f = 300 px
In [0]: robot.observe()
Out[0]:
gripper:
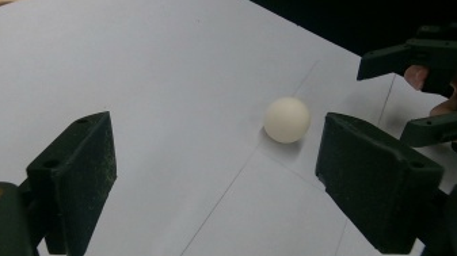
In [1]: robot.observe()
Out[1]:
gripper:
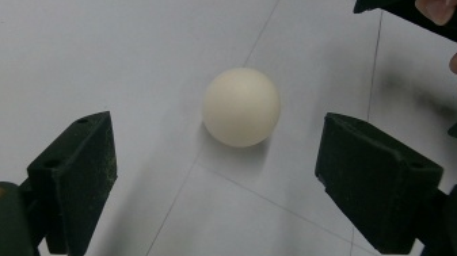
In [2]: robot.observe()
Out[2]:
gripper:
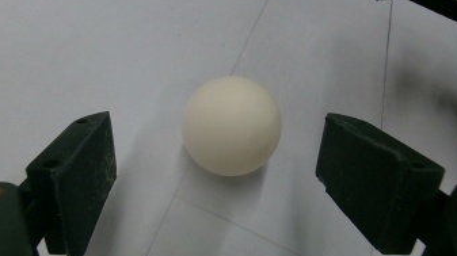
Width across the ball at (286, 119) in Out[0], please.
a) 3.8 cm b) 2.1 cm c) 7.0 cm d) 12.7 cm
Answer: a
